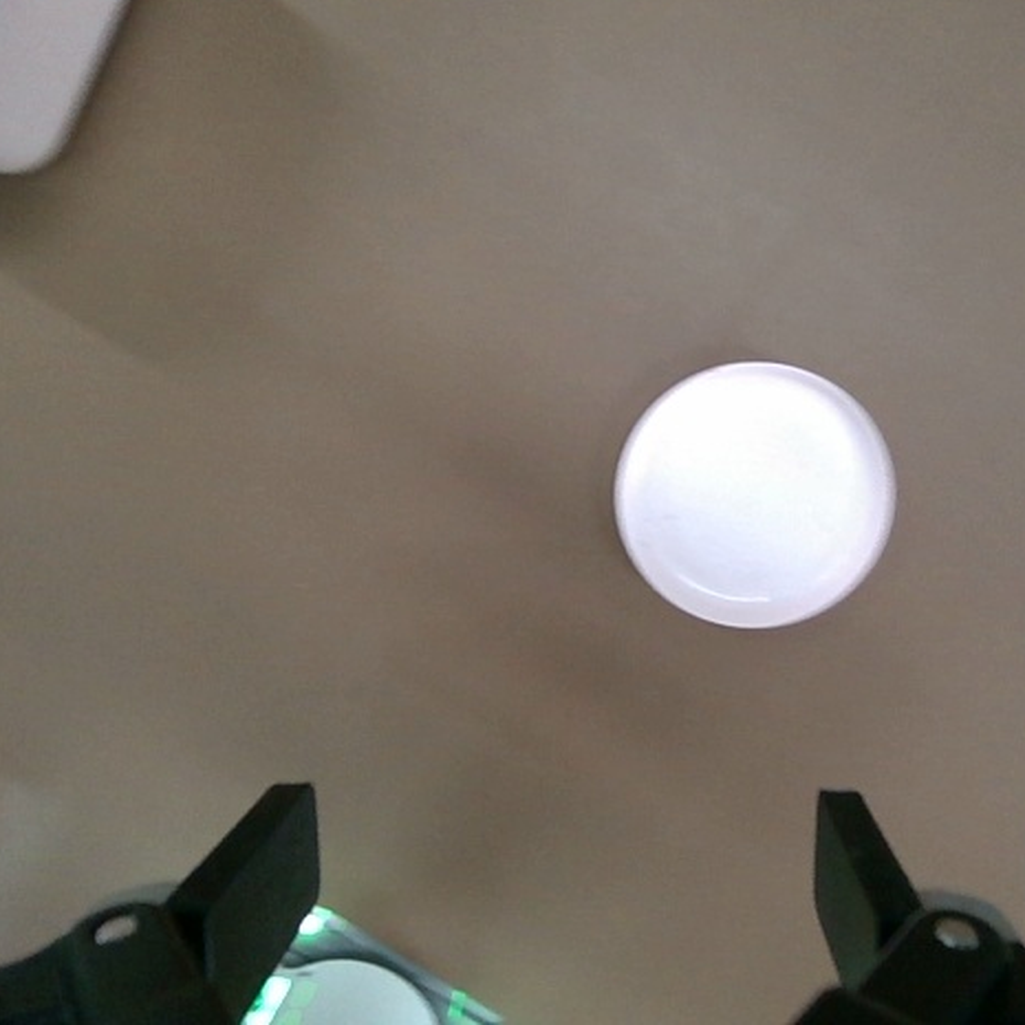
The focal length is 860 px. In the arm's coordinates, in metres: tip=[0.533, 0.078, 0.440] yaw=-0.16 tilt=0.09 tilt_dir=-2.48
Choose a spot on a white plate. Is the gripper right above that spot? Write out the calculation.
White plate: pixel (754, 479)
Going straight down, the gripper lands at: (650, 468)
Error right in the picture ≈ 0.073 m
Error up in the picture ≈ -0.007 m
Picture right, in the arm's axes = (cos(yaw), sin(yaw)) = (cos(-0.16), sin(-0.16)) = (0.987, -0.159)
Picture up, in the arm's axes = (-sin(yaw), cos(yaw)) = (0.159, 0.987)
Move = error right · picture right + error up · picture up = 0.073 · (0.987, -0.159) + (-0.007) · (0.159, 0.987) = (0.071, -0.019) m
Goal = tip + move = (0.533, 0.078) + (0.071, -0.019) = (0.604, 0.059) m
Distance to move = √(0.071² + (-0.019)²) = 0.073 m
Lined up (within 0.02 m)? 0.073 ≥ 0.02, so no
